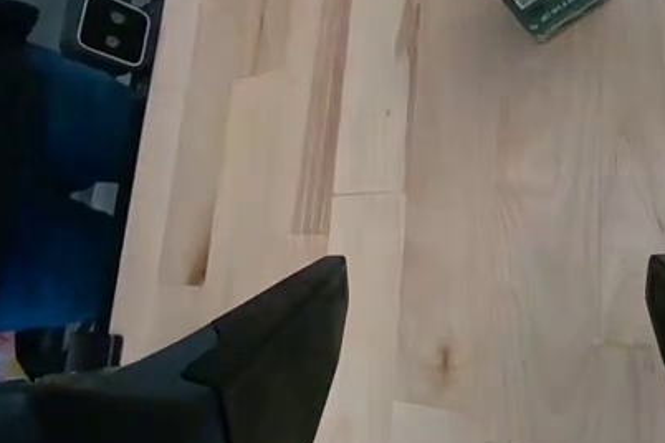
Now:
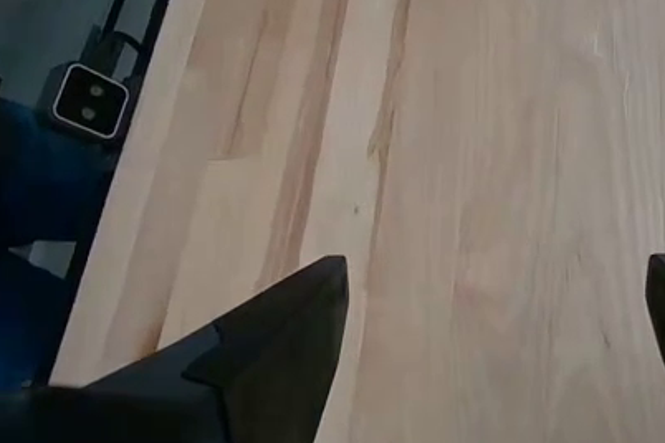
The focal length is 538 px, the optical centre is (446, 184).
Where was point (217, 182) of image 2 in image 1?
[246, 99]
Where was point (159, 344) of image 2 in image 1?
[209, 262]
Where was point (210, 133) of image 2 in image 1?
[235, 50]
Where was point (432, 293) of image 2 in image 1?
[473, 190]
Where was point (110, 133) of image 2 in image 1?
[136, 60]
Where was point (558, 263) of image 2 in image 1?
[605, 148]
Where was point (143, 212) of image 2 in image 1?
[178, 137]
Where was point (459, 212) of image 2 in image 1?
[495, 104]
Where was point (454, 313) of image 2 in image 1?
[496, 208]
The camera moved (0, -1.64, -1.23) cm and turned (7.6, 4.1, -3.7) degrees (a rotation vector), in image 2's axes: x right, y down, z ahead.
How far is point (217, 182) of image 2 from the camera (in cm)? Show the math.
Match in image 1: (246, 99)
Lens distortion: small
Without the rotation = (246, 99) rotated by (-7.6, -4.1, 3.7) degrees = (208, 155)
Shift in y = 155 − 182 = -27 px
Pixels from centre = 155 − 184 = -29 px
Depth = (focal length × move down − pixels from centre × move ahead) / shift = (538 × (-1.64) − (-29) × (-1.23)) / (-27) = (-882.32 − 35.67) / (-27) = -917.99 / (-27) = 34.0 cm
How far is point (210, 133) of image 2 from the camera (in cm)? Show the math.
Match in image 1: (235, 50)
Lens distortion: small
Without the rotation = (235, 50) rotated by (-7.6, -4.1, 3.7) degrees = (202, 106)
Shift in y = 106 − 133 = -27 px
Pixels from centre = 106 − 184 = -78 px
Depth = (focal length × move down − pixels from centre × move ahead) / shift = (538 × (-1.64) − (-78) × (-1.23)) / (-27) = (-882.32 − 95.94) / (-27) = -978.26 / (-27) = 36.2 cm
